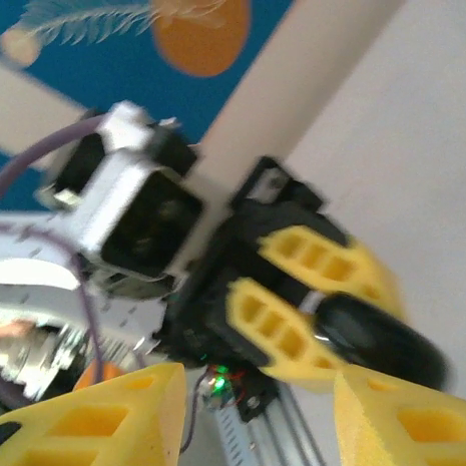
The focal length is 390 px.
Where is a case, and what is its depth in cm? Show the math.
Position in the image: (382, 341)
Endpoints: (314, 310), (447, 377)
Size in pixels = √((447 - 314)² + (377 - 310)²) = 149 px
True size ≈ 4.6 cm
Depth = focal length × true size / size in pixels = 390 × 4.6 / 149 = 12.0 cm
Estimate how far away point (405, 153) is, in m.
0.49
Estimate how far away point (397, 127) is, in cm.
52.6
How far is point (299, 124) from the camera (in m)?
0.77
